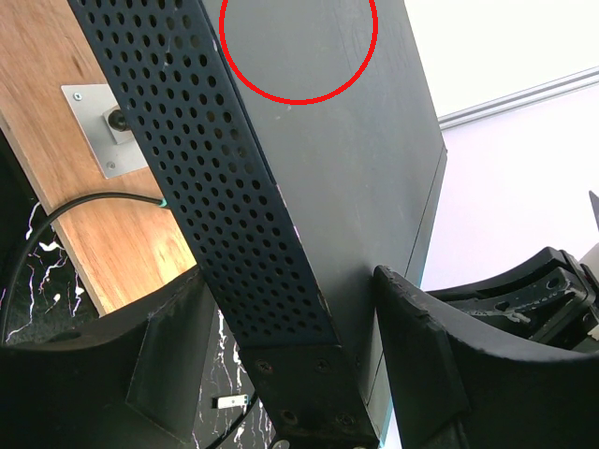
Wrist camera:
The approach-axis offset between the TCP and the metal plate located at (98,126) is 251 mm.
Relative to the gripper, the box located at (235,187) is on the left.
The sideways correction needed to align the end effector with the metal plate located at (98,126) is 217 mm left.
